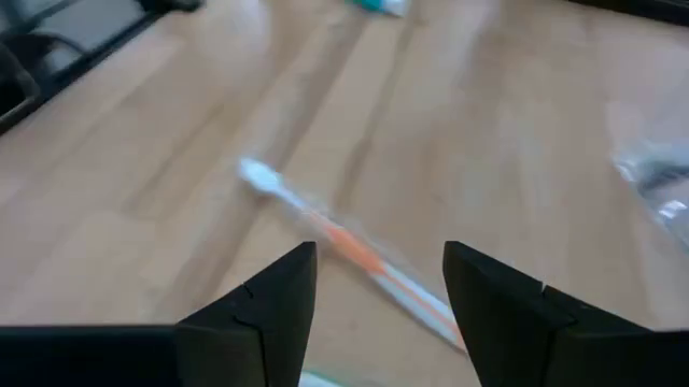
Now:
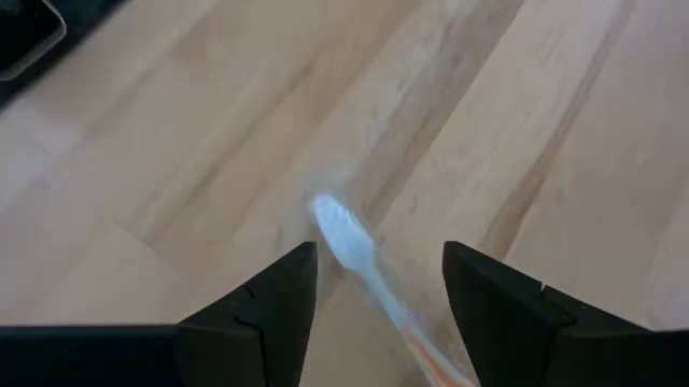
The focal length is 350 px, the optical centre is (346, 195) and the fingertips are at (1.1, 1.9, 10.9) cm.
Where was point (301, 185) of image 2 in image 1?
[231, 161]
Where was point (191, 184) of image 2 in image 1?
[151, 175]
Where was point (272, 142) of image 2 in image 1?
[206, 144]
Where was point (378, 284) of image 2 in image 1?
[288, 196]
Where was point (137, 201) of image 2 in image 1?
[112, 193]
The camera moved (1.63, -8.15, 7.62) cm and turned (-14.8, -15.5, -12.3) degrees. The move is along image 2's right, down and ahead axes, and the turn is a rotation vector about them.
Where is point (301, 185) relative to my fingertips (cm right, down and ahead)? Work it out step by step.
In image 1: (231, 161)
Lens distortion: small
Without the rotation = (231, 161) rotated by (14.8, 15.5, 12.3) degrees = (345, 55)
Shift in y = 55 - 185 = -130 px
Pixels from centre = 55 - 195 = -140 px
Depth = (focal length · move down - pixels from centre · move ahead) / shift = (350 · (-8.15) - (-140) · 7.62) / (-130) = (-2852.5 - (-1066.8)) / (-130) = -1785.7 / (-130) = 13.7 cm
Right of the camera = (x - centre x) · depth / focal length = (301 - 346) · 13.7 / 350 = -1.8 cm
Down from the camera = (y - centre y) · depth / focal length = (185 - 195) · 13.7 / 350 = -0.4 cm
From the fingertips = (right, down, depth) - fingertips = (-1.8, -0.4, 13.7) - (1.1, 1.9, 10.9) = (-2.9, -2.3, 2.8) cm
Between the fingers? no
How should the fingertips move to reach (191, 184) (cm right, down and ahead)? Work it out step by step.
In image 1: (151, 175)
Lens distortion: small
Without the rotation = (151, 175) rotated by (14.8, 15.5, 12.3) degrees = (271, 58)
Shift in y = 58 - 184 = -126 px
Pixels from centre = 58 - 195 = -137 px
Depth = (focal length · move down - pixels from centre · move ahead) / shift = (350 · (-8.15) - (-137) · 7.62) / (-126) = (-2852.5 - (-1043.94)) / (-126) = -1808.56 / (-126) = 14.4 cm
Right of the camera = (x - centre x) · depth / focal length = (191 - 346) · 14.4 / 350 = -6.4 cm
Down from the camera = (y - centre y) · depth / focal length = (184 - 195) · 14.4 / 350 = -0.5 cm
From the fingertips = (right, down, depth) - fingertips = (-6.4, -0.5, 14.4) - (1.1, 1.9, 10.9) = (-7.5, -2.4, 3.5) cm
Between the fingers? no
